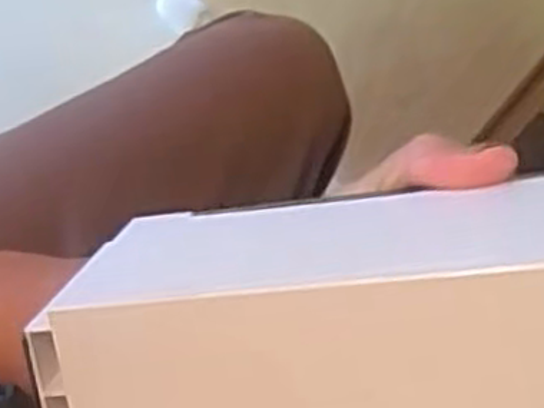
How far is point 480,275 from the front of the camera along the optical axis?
222mm

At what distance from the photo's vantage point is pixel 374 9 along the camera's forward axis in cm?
77.7

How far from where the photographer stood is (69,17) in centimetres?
117.9

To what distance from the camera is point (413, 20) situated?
0.735m

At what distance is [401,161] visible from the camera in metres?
0.305

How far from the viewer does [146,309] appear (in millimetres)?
234

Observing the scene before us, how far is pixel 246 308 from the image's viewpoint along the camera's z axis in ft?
0.760
